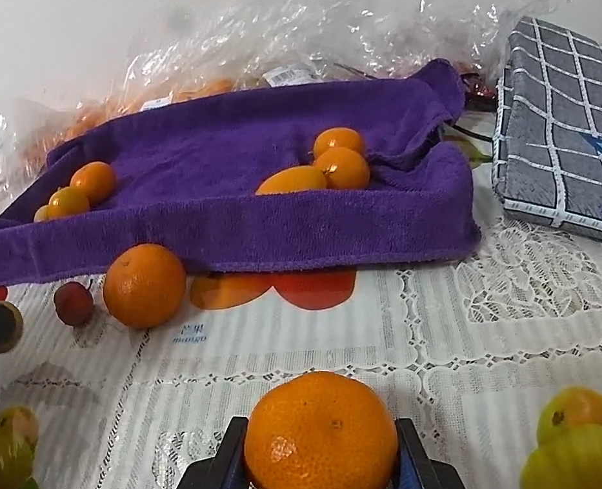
Prompt: depth from camera for the spot at (380, 240)
Response: 6.8 inches

Prompt: depth from camera for the spot at (146, 130)
Response: 15.1 inches

Prompt: depth from camera for the spot at (109, 482)
Response: 4.6 inches

Prompt: depth from camera for the spot at (48, 218)
Response: 10.5 inches

Prompt: depth from camera for the spot at (424, 333)
Response: 5.9 inches

Prompt: depth from camera for the spot at (226, 117)
Response: 14.5 inches

Prompt: Please estimate how far the spot at (48, 218) lies from the spot at (226, 117).
Response: 7.3 inches

Prompt: how about the spot at (502, 448), is it farther than 10 inches from the camera
Answer yes or no.
Response: no

